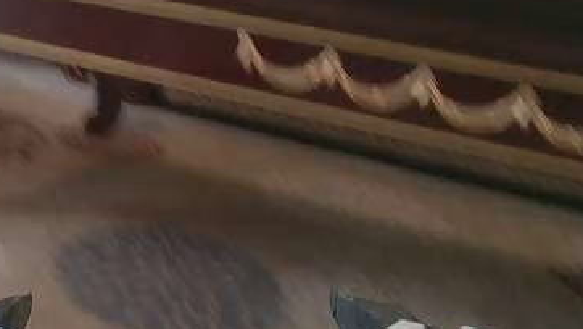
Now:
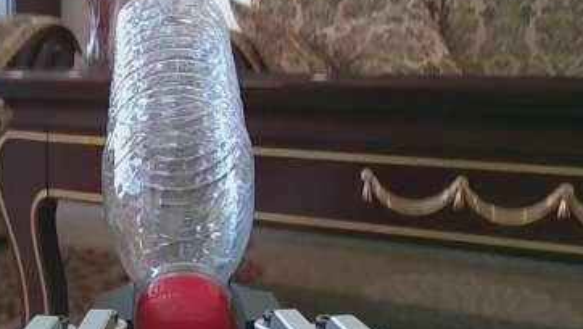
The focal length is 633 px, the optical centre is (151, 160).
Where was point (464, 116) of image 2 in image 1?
out of view
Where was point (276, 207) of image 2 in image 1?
[153, 61]
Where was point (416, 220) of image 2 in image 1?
[288, 94]
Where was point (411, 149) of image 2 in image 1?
[294, 21]
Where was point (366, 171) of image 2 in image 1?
[248, 39]
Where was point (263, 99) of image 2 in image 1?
out of view
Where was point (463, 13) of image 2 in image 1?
out of view
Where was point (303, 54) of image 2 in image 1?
out of view
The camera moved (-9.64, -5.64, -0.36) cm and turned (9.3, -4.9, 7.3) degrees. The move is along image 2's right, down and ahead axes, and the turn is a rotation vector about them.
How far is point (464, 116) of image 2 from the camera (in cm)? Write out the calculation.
Match in image 1: out of view, so can't triangulate
Depth by eye ~ 74.5 cm
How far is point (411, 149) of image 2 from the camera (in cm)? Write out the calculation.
Match in image 1: (294, 21)
Lens distortion: small
With the camera's turn undone = (294, 21) rotated by (-9.3, 4.9, -7.3) degrees = (335, 104)
Disparity in x = 335 - 411 = -76 px
Pixels from centre = 335 - 151 = 184 px
Depth = (focal length * move right - pixels from centre * move ahead) / disparity = (633 * (-9.64) - 184 * (-0.36)) / (-76) = (-6102.12 - (-66.24)) / (-76) = -6035.88 / (-76) = 79.4 cm
